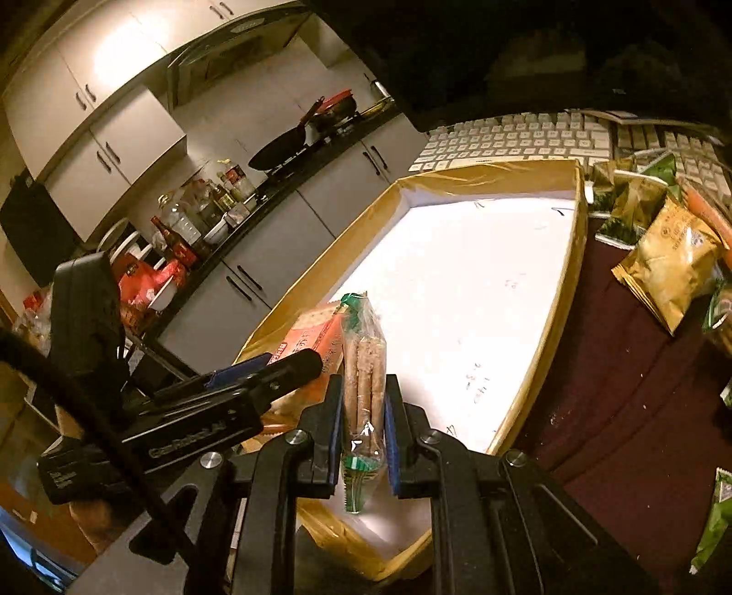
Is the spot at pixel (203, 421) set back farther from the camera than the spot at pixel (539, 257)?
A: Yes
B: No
B
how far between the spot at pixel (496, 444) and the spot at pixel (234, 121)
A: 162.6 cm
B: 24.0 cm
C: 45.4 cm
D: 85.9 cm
A
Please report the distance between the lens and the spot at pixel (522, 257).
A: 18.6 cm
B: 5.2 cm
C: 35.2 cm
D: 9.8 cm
A
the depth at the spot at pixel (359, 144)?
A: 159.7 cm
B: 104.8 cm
B
